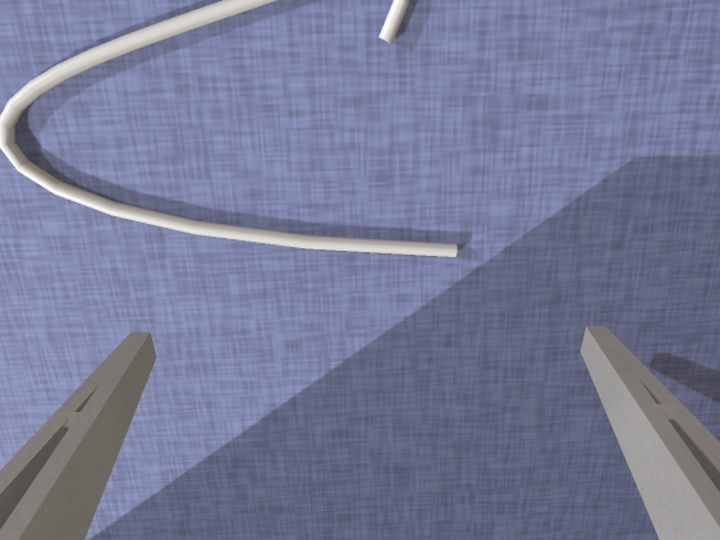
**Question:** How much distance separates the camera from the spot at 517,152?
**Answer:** 19.7 centimeters.

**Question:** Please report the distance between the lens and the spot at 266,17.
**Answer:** 17.9 centimeters.

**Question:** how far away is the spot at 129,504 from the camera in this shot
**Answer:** 25.1 centimeters.

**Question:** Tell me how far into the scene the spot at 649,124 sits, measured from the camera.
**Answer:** 19.4 centimeters.

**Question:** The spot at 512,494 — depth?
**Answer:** 25.5 centimeters.

